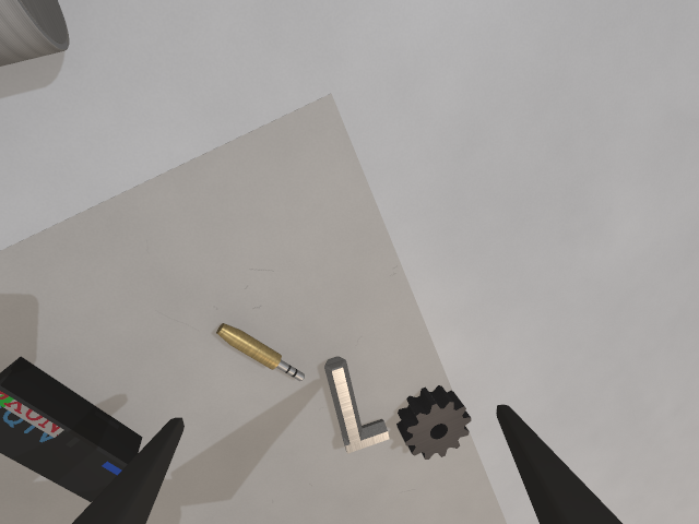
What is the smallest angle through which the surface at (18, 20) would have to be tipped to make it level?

43 degrees.

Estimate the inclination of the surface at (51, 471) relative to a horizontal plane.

0 degrees.

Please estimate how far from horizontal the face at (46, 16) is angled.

90 degrees.

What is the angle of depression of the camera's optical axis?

65 degrees.

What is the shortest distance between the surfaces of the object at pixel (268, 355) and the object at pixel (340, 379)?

0.8 cm.

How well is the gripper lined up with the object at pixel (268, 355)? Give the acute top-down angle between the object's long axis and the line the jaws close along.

45 degrees.

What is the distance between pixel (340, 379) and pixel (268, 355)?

3.2 cm.

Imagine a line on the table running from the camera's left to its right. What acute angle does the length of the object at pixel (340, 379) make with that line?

79 degrees.

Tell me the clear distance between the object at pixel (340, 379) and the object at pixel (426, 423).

0.6 cm.

